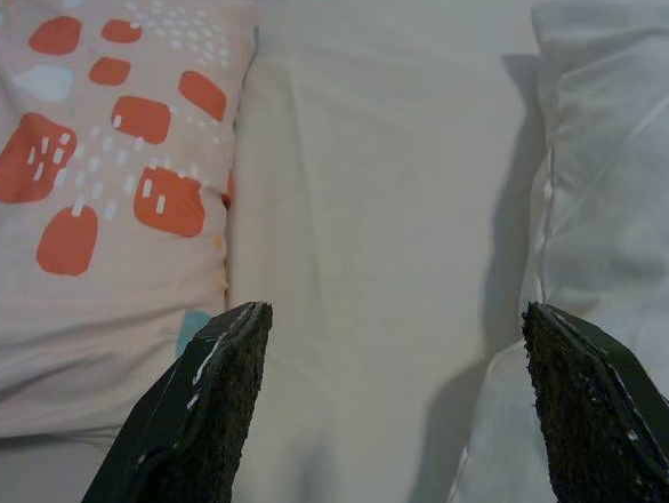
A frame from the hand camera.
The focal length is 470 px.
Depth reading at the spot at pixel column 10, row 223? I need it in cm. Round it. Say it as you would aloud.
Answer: thirty-seven centimetres
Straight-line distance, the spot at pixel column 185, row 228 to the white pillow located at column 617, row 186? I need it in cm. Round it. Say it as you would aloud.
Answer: thirty-five centimetres
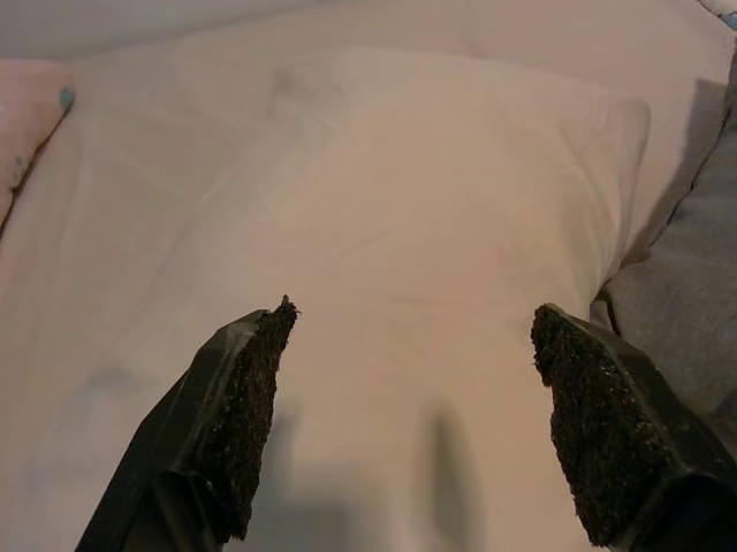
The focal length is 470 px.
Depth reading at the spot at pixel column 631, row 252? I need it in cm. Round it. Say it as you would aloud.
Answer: forty-one centimetres
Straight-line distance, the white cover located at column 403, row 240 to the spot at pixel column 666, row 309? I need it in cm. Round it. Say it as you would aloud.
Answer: twenty-one centimetres
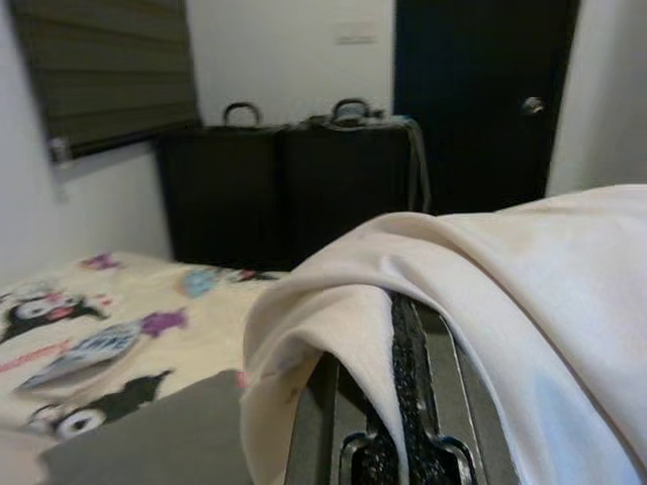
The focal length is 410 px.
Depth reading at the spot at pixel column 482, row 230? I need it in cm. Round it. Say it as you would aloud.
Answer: twelve centimetres
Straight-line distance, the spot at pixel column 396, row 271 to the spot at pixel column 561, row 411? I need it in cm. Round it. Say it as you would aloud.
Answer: four centimetres
